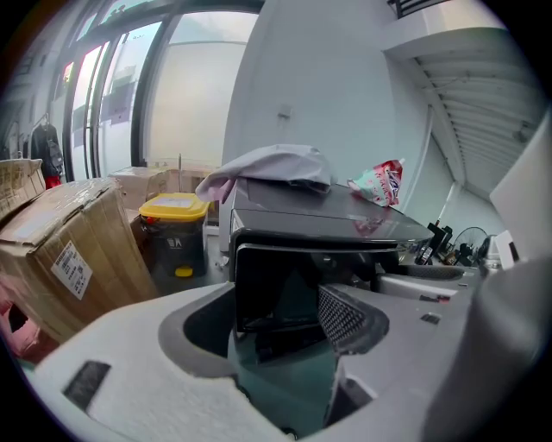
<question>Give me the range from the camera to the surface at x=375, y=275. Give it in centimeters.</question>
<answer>12.0 cm</answer>
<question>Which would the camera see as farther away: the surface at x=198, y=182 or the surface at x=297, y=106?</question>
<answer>the surface at x=198, y=182</answer>
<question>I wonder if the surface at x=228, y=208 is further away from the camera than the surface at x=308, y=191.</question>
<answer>yes</answer>
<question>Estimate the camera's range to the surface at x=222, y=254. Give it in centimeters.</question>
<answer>111.7 cm</answer>
